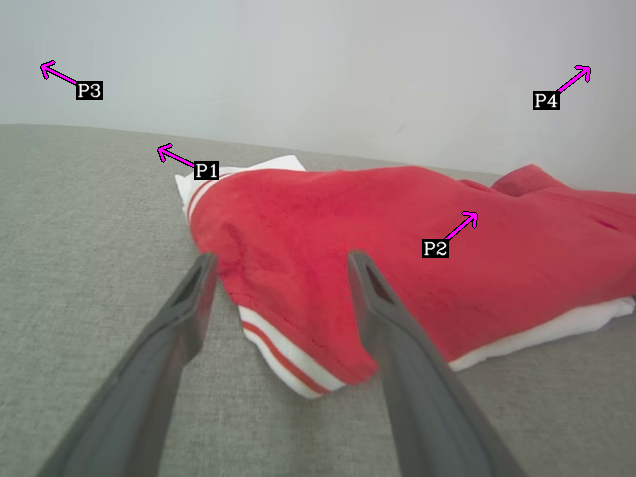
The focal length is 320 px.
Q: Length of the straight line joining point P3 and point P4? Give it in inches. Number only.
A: 33.7
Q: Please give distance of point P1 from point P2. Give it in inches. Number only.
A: 11.2
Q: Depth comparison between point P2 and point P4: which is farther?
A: point P4
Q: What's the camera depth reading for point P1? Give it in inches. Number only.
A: 12.1
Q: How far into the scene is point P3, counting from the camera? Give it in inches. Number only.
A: 16.7
